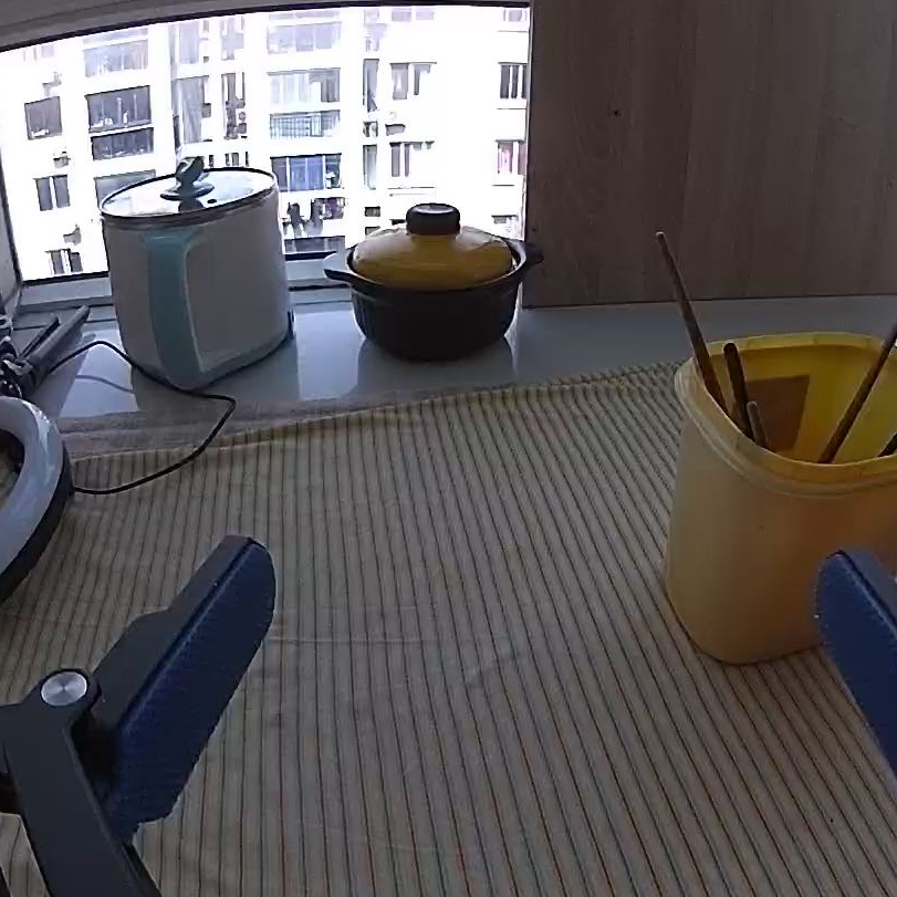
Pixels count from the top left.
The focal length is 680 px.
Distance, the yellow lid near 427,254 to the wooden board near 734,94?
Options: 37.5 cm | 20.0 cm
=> 37.5 cm
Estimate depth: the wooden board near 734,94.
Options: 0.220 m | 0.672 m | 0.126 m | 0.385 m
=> 0.672 m
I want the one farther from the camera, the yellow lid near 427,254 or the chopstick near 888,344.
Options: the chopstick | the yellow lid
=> the yellow lid
